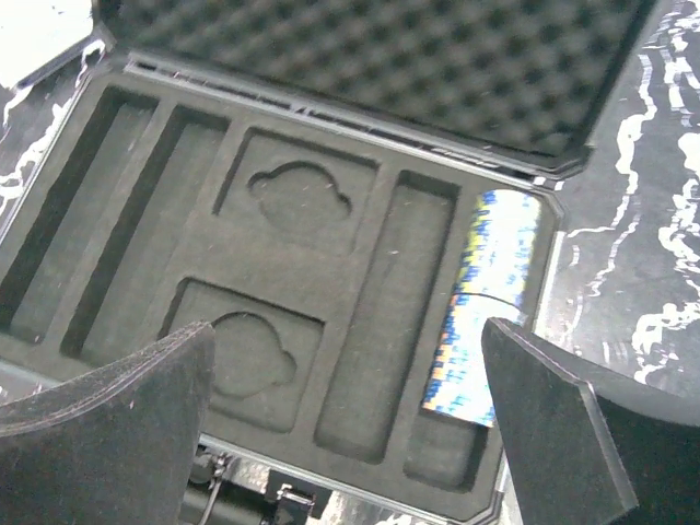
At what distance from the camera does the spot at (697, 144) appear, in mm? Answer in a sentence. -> Looking through the camera, the spot at (697, 144) is about 359 mm away.
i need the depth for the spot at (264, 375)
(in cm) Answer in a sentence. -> Along the camera's viewing axis, the spot at (264, 375) is 28.8 cm out.
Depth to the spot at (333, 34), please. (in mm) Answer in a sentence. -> The spot at (333, 34) has a depth from the camera of 302 mm.
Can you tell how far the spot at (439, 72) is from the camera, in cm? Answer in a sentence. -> The range from the camera to the spot at (439, 72) is 29.7 cm.
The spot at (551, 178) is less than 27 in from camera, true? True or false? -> true
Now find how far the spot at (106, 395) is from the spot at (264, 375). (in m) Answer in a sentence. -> In the real scene, the spot at (264, 375) and the spot at (106, 395) are separated by 0.207 m, point to point.
